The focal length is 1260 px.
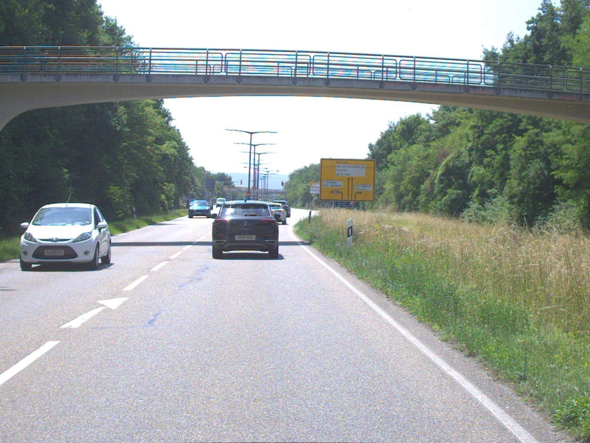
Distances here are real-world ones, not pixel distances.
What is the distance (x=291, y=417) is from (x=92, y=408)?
1.50 metres

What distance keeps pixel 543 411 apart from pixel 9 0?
43.5 meters

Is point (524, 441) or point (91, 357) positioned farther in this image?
point (91, 357)

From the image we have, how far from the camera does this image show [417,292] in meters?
18.9

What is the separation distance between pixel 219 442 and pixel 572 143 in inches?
2245

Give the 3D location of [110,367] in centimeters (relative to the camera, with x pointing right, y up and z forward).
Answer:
(-168, -132, 1150)

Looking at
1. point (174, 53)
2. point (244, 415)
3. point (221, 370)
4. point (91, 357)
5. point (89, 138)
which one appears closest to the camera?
point (244, 415)

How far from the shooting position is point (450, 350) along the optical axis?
42.2 ft

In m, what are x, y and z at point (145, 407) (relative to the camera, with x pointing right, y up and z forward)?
(-1.10, -1.36, 9.29)

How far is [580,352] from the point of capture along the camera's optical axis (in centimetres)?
1228

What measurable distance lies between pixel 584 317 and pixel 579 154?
47.2 m

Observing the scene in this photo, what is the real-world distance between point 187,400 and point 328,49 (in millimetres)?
37742

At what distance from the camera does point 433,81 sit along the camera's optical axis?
1854 inches

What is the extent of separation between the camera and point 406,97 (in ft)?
162

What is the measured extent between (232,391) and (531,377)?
2.46m

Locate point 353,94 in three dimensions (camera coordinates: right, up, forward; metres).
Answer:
(2.25, 4.88, 49.14)

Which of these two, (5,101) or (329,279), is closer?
(329,279)

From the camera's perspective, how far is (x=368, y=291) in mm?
20770

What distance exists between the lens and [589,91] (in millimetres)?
48020

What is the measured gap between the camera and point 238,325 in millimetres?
15369

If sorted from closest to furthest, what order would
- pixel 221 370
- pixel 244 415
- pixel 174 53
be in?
pixel 244 415, pixel 221 370, pixel 174 53

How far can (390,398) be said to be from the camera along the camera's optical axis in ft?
32.1
